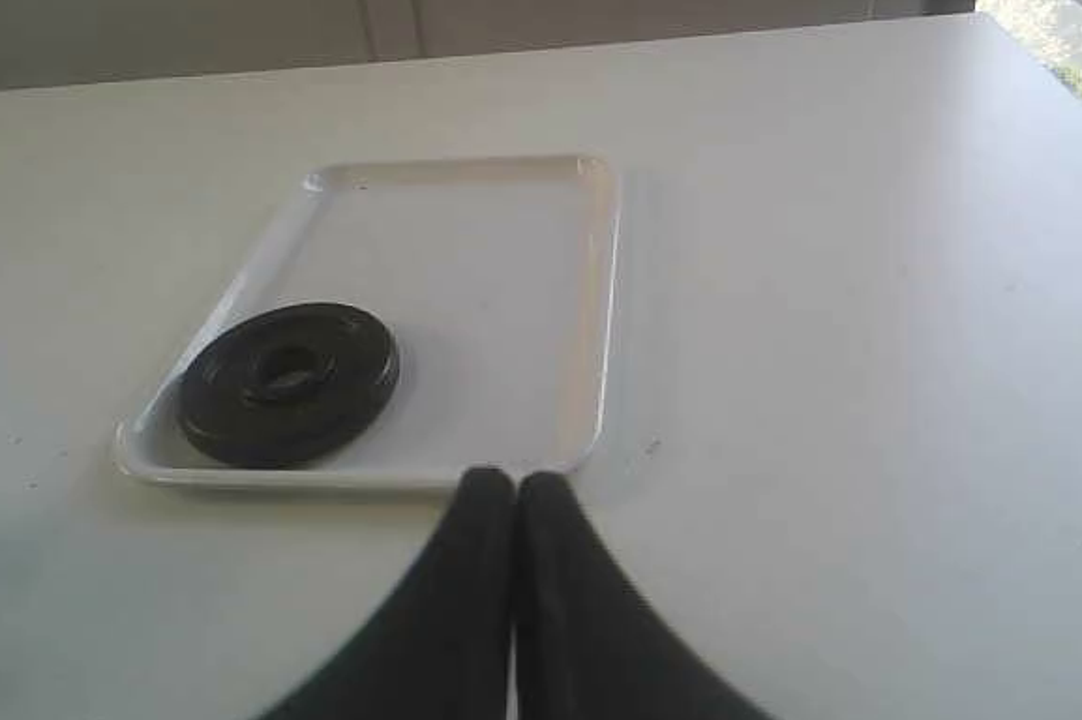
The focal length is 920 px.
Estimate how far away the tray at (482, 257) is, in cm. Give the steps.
Real span ≈ 19.7 cm
Edge pixels: (203, 323), (608, 323)
Apparent span = 608 − 203 = 405 px
Distance = focal length × real span / apparent span = 920 × 19.7 / 405 = 44.8 cm
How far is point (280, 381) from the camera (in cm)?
41.0
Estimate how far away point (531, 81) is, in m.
0.657
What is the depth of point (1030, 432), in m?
0.332
